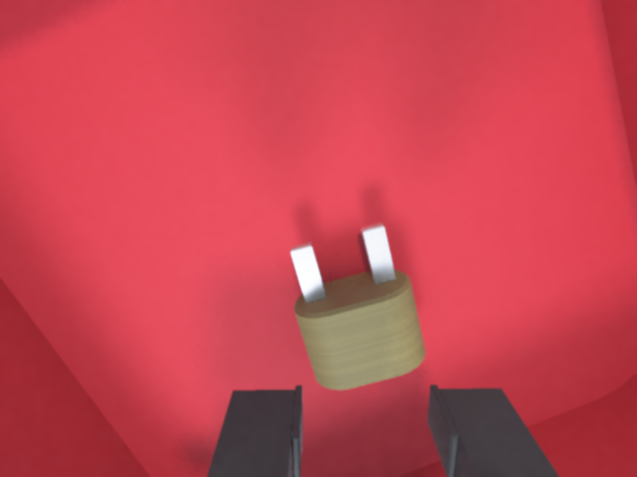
For the spot at pixel column 106, row 426 versus the charger near column 358, row 318, the deeper object is the spot at pixel column 106, row 426.
Taking depth into account, the spot at pixel column 568, row 260 and the spot at pixel column 468, row 69 are 74 mm apart.
From the lens, the spot at pixel column 282, row 37 is about 117 mm away.
The z-distance from the camera to the bin near column 318, row 146 is 127 mm.
